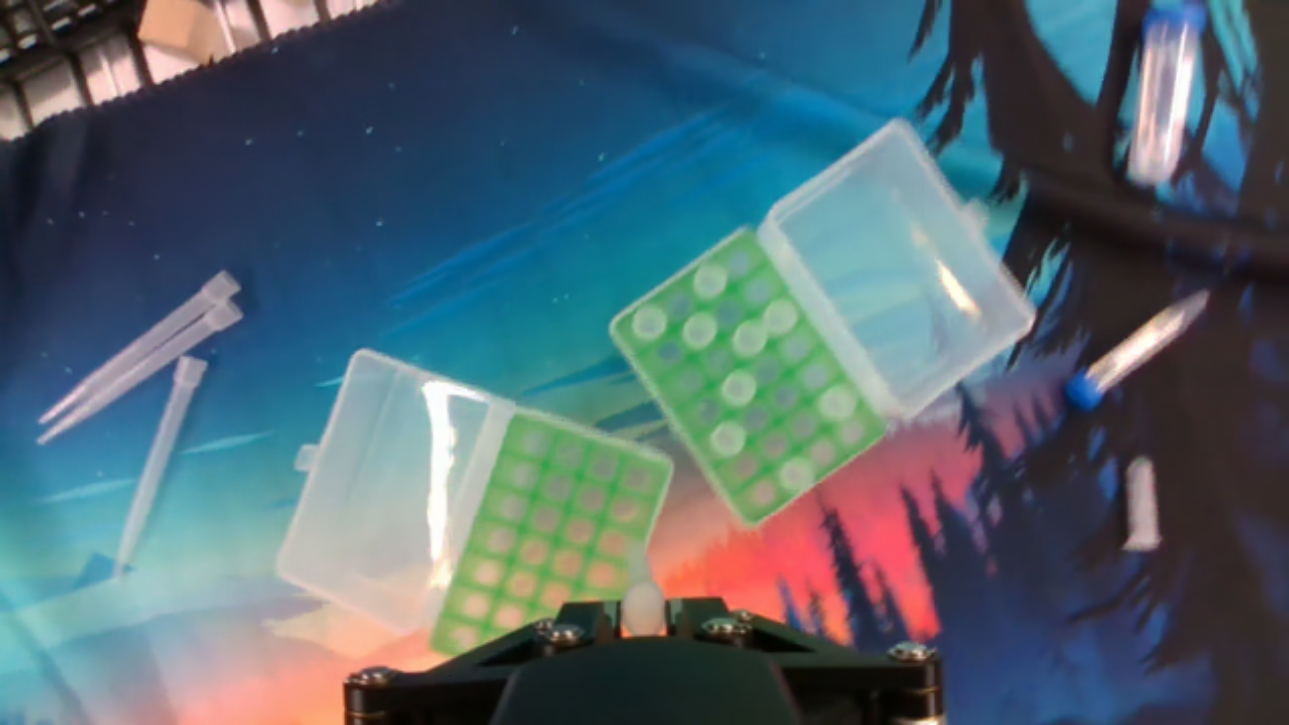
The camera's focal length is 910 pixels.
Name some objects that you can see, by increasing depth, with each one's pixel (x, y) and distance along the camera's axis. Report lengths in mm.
small clear plastic tube: [1171, 41]; 566 mm
small clear plastic tube: [190, 371]; 579 mm
small clear plastic tube: [1140, 476]; 587 mm

